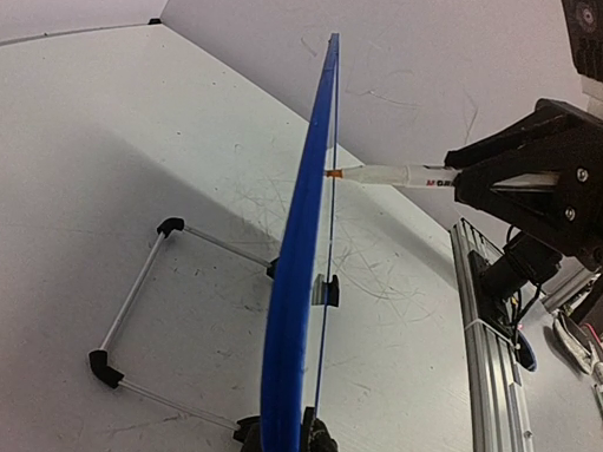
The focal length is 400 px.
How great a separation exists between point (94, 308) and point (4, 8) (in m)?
0.424

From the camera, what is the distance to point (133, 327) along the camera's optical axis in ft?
0.816

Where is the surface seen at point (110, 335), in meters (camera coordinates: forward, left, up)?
(0.233, 0.123, -0.071)

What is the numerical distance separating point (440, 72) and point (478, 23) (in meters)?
0.119

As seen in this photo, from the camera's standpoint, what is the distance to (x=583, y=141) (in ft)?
0.505

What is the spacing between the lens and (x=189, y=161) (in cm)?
42.3

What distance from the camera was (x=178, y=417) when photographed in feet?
0.727

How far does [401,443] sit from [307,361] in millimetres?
112

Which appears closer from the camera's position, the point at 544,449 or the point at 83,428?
the point at 83,428

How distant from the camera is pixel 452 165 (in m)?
0.179

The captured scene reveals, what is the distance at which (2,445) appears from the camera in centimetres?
14.5

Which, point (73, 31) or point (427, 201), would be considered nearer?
point (73, 31)

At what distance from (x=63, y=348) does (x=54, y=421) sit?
1.89 inches

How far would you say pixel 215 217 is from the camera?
0.382 metres

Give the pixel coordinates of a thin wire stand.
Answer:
(130,296)

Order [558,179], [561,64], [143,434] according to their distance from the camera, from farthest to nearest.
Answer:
[561,64]
[143,434]
[558,179]

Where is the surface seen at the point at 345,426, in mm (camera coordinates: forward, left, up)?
(288, -35, -157)

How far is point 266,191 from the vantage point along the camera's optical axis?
1.537ft
